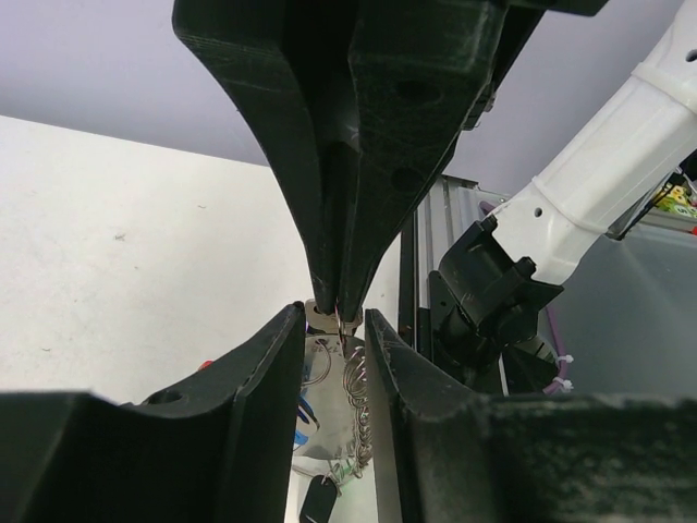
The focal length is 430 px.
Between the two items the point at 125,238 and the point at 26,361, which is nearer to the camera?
the point at 26,361

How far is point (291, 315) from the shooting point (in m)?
0.131

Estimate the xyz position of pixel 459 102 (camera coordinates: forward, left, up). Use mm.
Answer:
(73, -19, 28)

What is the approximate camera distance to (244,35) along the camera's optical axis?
0.071m

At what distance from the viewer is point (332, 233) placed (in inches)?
5.23

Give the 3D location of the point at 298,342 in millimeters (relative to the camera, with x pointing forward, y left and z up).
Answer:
(133, 15, -24)

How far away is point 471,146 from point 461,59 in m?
0.577

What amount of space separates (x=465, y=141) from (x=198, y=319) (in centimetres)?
42.5

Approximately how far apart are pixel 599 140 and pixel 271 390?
11.56 inches

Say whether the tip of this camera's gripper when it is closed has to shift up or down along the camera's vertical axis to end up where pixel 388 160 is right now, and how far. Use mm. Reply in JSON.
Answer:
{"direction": "up", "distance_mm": 41}

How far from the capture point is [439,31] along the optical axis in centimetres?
6.5

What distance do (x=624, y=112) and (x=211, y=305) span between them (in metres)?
0.379

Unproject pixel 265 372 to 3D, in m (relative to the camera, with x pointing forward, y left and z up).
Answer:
(0.088, 0.017, -0.022)

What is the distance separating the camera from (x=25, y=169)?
1.700 ft

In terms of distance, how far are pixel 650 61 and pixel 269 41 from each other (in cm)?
30.6

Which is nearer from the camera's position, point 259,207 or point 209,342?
point 209,342

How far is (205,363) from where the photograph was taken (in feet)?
1.258

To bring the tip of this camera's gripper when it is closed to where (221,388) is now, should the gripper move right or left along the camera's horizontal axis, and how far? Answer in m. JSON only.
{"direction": "left", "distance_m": 0.018}

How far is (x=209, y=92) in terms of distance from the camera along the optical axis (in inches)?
22.94

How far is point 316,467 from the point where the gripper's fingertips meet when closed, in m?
0.234

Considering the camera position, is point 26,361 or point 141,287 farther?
point 141,287

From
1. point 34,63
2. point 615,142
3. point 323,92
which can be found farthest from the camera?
point 34,63

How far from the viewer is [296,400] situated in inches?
5.06

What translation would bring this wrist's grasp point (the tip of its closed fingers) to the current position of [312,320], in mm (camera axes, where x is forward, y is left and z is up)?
(12, 8, -3)

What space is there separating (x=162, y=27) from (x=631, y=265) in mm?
695

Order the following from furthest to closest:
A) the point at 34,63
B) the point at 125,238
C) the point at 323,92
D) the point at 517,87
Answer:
the point at 34,63 > the point at 517,87 > the point at 125,238 > the point at 323,92

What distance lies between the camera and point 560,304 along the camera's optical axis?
20.28 inches
